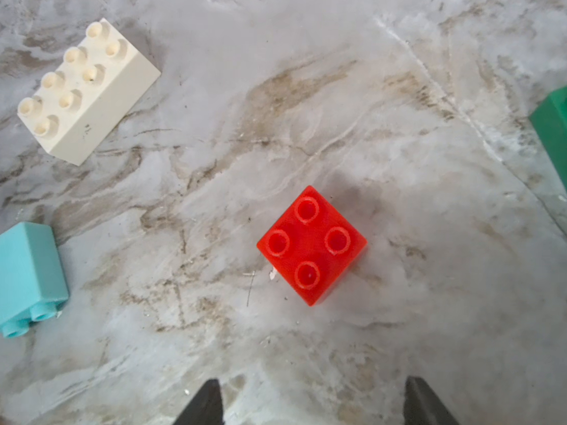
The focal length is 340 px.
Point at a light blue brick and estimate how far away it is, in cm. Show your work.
Location: (18, 275)
Edge pixels: (5, 231), (29, 323)
Size in the image = sqrt((29 - 5)^2 + (323 - 231)^2) = 95 px
Physical size: about 4.2 cm
Distance from the camera = focal length * physical size / size in the image = 340 * 4.2 / 95 = 15.0 cm
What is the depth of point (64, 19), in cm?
20.8
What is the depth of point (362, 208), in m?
0.150
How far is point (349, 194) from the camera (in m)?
0.152
